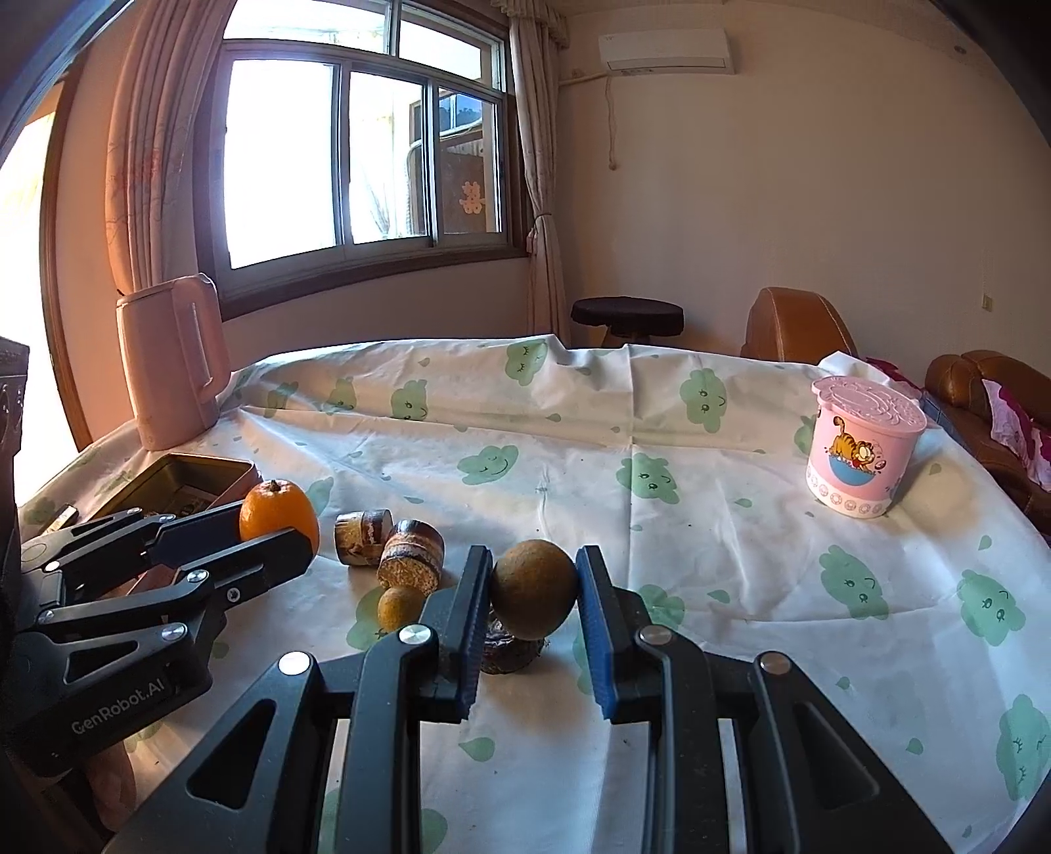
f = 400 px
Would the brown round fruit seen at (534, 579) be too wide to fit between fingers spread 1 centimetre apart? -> yes
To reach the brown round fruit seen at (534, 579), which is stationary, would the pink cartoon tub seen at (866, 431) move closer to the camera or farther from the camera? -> closer
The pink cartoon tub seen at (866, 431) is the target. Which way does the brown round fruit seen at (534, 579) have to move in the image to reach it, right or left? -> right
